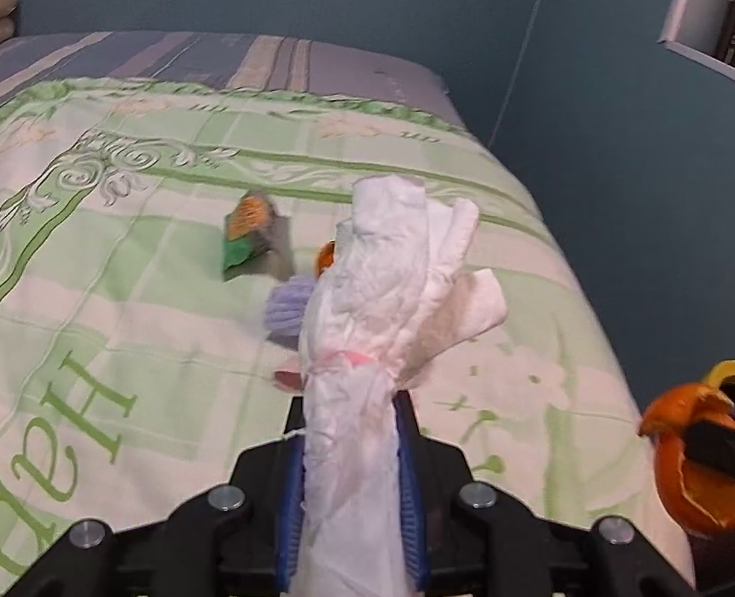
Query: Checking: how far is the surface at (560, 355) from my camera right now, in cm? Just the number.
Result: 39.1
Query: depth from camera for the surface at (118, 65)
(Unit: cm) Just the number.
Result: 98.1
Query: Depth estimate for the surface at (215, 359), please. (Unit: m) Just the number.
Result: 0.330
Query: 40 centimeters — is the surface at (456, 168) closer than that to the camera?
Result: nope
